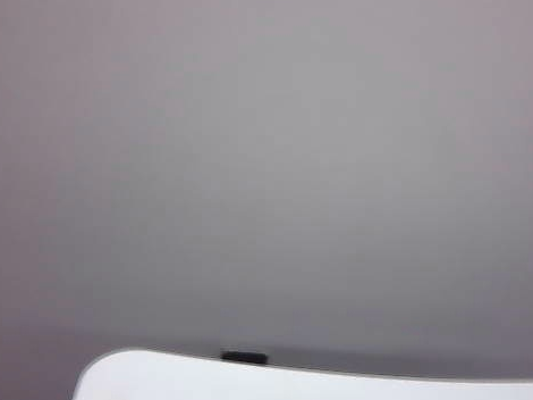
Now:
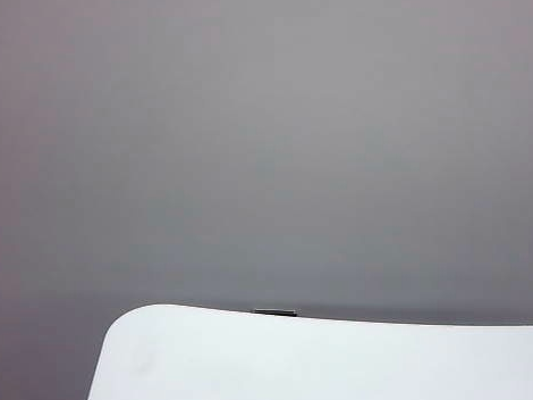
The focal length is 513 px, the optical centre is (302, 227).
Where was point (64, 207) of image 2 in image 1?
[42, 244]
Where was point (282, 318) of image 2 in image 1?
[254, 367]
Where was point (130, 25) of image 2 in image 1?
[121, 77]
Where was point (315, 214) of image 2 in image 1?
[290, 260]
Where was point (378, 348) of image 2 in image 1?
[344, 399]
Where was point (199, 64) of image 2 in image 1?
[184, 115]
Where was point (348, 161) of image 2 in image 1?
[323, 211]
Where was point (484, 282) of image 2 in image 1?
[449, 330]
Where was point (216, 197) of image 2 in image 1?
[193, 240]
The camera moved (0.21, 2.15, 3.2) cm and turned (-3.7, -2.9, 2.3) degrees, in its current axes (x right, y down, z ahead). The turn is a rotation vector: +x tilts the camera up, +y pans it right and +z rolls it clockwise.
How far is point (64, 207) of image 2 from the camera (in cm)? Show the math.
Match in image 1: (42, 244)
Lens distortion: small
Without the rotation = (42, 244) rotated by (3.7, 2.9, -2.3) degrees = (74, 221)
Disparity in y = 221 - 207 = 14 px
Pixels from centre = 221 - 227 = -6 px
Depth = (focal length * move down - pixels from centre * move ahead) / disparity = (513 * 2.15 - (-6) * 3.2) / 14 = (1102.95 - (-19.2)) / 14 = 1122.15 / 14 = 80.2 cm
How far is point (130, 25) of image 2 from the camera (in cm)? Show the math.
Match in image 1: (121, 77)
Lens distortion: small
Without the rotation = (121, 77) rotated by (3.7, 2.9, -2.3) degrees = (140, 50)
Disparity in y = 50 - 25 = 25 px
Pixels from centre = 50 - 227 = -177 px
Depth = (focal length * move down - pixels from centre * move ahead) / disparity = (513 * 2.15 - (-177) * 3.2) / 25 = (1102.95 - (-566.4)) / 25 = 1669.35 / 25 = 66.8 cm
